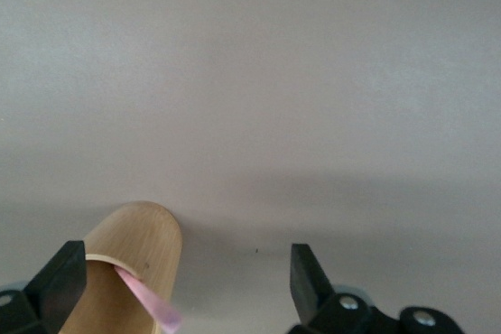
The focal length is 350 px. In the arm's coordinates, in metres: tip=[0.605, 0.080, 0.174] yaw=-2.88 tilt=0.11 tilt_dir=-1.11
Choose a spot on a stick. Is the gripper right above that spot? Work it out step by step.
Stick: pixel (149, 303)
Going straight down, the gripper lands at: (205, 183)
Gap right in the picture ≈ -0.029 m
Gap up in the picture ≈ -0.047 m
Picture right, in the arm's axes = (cos(yaw), sin(yaw)) = (cos(-2.88), sin(-2.88)) = (-0.966, -0.259)
Picture up, in the arm's axes = (-sin(yaw), cos(yaw)) = (0.259, -0.966)
Move = gap right * picture right + gap up * picture up = -0.029 * (-0.966, -0.259) + (-0.047) * (0.259, -0.966) = (0.016, 0.053) m
Target = tip + move = (0.605, 0.080) + (0.016, 0.053) = (0.621, 0.133) m
Distance to move = sqrt(0.016^2 + 0.053^2) = 0.055 m
Lined up (within 0.02 m)? 0.055 >= 0.02, so no
